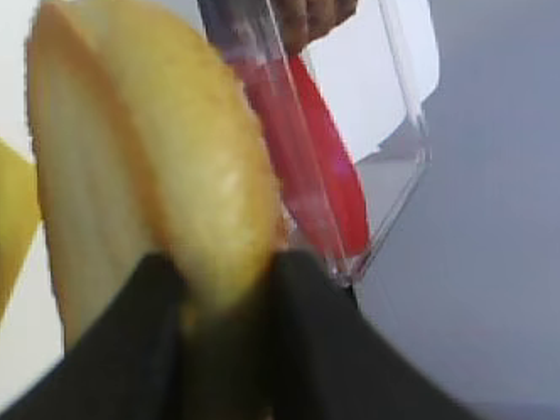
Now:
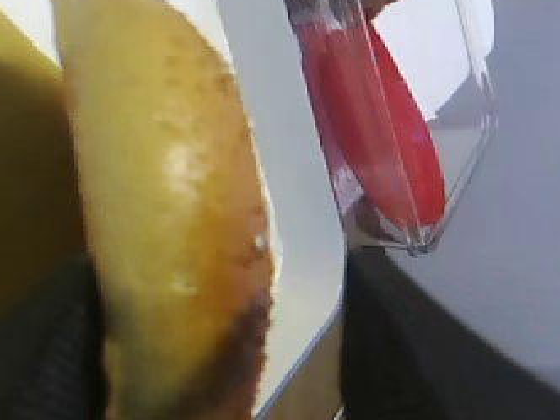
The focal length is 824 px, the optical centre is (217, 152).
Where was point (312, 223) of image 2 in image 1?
hidden
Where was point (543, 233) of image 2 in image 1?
[506, 274]
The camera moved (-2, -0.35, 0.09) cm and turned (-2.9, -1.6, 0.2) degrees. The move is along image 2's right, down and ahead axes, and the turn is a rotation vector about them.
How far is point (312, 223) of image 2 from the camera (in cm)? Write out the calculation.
Same point in image 1: hidden, so can't triangulate
Depth by eye ≈ 32.2 cm
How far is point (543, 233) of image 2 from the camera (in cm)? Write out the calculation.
Same point in image 1: (506, 274)
Lens distortion: small
Without the rotation = (506, 274) rotated by (2.9, 1.6, -0.2) degrees = (531, 232)
Parallax in x = 531 - 543 = -12 px
Pixels from centre = 531 - 217 = 314 px
Depth = (focal length × move right - pixels from centre × move ahead) / parallax = (824 × (-2) - 314 × 0.09) / (-12) = (-1648 - 28.26) / (-12) = -1676.26 / (-12) = 139.7 cm
